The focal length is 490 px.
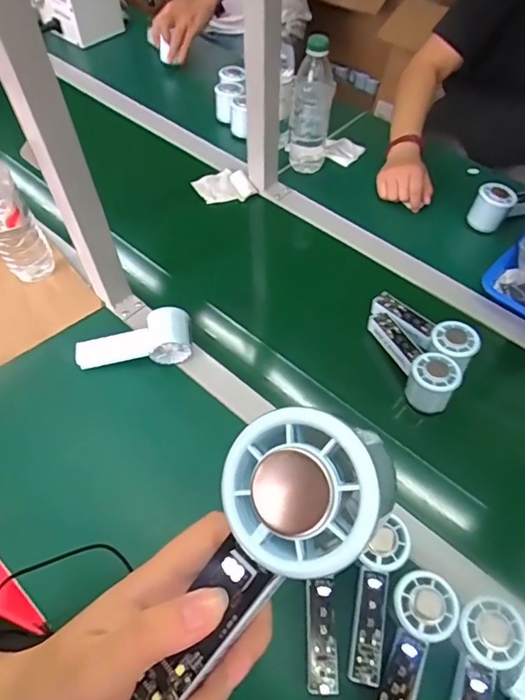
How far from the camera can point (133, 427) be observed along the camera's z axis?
0.64 m

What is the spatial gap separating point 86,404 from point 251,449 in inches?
19.91

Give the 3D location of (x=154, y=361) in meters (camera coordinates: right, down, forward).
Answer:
(-0.142, 0.016, 0.641)

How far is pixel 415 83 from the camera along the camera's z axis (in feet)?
2.86

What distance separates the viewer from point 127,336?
0.64 m

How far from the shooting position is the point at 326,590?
0.45 m

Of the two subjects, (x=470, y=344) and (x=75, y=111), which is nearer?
(x=470, y=344)

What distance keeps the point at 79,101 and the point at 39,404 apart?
0.68m

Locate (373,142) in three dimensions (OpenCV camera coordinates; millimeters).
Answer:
(205, -383, 900)

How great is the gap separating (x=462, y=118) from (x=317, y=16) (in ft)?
2.97

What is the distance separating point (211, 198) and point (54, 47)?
0.67m

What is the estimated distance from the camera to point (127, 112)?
39.09 inches

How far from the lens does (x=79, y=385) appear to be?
24.83 inches

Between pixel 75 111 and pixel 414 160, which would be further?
pixel 75 111

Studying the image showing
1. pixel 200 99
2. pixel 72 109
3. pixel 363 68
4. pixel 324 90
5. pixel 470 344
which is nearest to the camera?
pixel 470 344

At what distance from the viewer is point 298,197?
32.96 inches

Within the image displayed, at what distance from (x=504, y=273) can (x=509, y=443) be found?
0.825 ft

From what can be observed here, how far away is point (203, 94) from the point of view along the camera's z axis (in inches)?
51.42

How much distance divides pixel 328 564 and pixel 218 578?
0.166 ft

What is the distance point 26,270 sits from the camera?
27.60 inches

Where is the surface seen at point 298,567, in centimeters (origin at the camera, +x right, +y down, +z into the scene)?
(1.2, 7.4, 16.5)

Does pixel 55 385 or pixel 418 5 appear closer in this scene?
pixel 55 385

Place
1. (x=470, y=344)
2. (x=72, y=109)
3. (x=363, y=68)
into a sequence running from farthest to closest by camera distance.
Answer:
(x=363, y=68), (x=72, y=109), (x=470, y=344)
